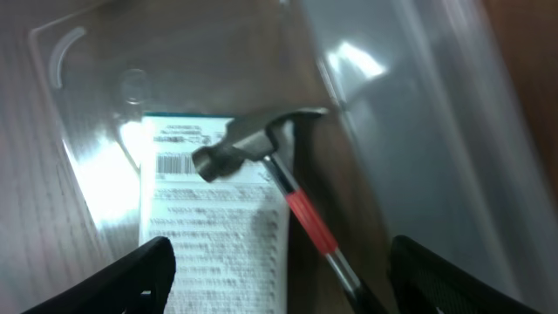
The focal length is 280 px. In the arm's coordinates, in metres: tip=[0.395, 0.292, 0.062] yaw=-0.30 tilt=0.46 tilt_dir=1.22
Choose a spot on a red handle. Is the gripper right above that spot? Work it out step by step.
Red handle: pixel (305, 212)
Spot straight below the gripper: (274, 231)
Offset right in the image ≈ 0.014 m
Offset up in the image ≈ 0.010 m
Image right, in the arm's axes = (cos(yaw), sin(yaw)) = (cos(-0.30), sin(-0.30)) = (0.955, -0.296)
Image up, in the arm's axes = (-sin(yaw), cos(yaw)) = (0.296, 0.955)
Move = offset right × image right + offset up × image up = 0.014 × (0.955, -0.296) + 0.010 × (0.296, 0.955) = (0.016, 0.005) m
Goal = tip + move = (0.395, 0.292) + (0.016, 0.005) = (0.411, 0.297) m
Distance to move = √(0.016² + 0.005²) = 0.017 m
Lined up (within 0.02 m)? 0.017 < 0.02, so yes
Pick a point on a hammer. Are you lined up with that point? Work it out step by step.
Hammer: pixel (248, 143)
Spot straight below the gripper: (274, 231)
Offset right in the image ≈ -0.013 m
Offset up in the image ≈ 0.041 m
Image right, in the arm's axes = (cos(yaw), sin(yaw)) = (cos(-0.30), sin(-0.30)) = (0.955, -0.296)
Image up, in the arm's axes = (-sin(yaw), cos(yaw)) = (0.296, 0.955)
Move = offset right × image right + offset up × image up = -0.013 × (0.955, -0.296) + 0.041 × (0.296, 0.955) = (0.000, 0.043) m
Goal = tip + move = (0.395, 0.292) + (0.000, 0.043) = (0.395, 0.335) m
Distance to move = √(0.000² + 0.043²) = 0.043 m
Lined up (within 0.02 m)? 0.043 ≥ 0.02, so no
